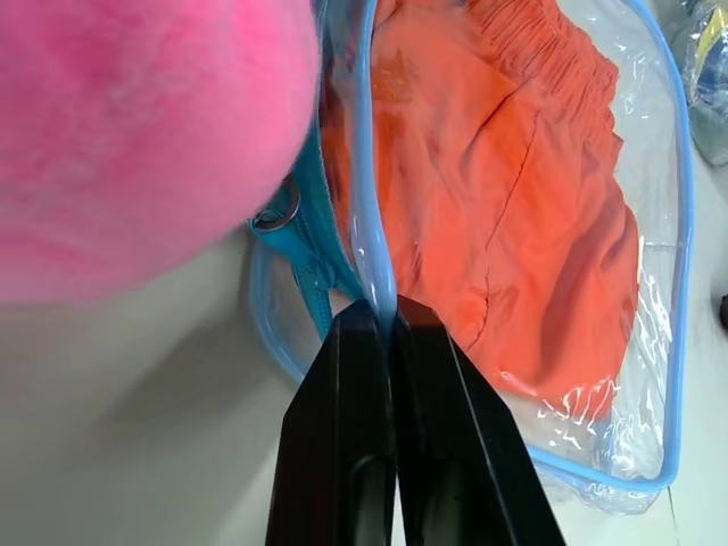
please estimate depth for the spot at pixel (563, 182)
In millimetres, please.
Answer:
around 174 mm
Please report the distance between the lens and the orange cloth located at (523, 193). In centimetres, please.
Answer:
around 16.3 cm
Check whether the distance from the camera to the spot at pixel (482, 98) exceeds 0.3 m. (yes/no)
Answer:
no
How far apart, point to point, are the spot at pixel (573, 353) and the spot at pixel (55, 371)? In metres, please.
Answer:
around 0.156 m
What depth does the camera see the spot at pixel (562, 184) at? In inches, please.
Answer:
around 6.8 in
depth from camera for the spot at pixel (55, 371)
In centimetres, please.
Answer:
around 9.6 cm
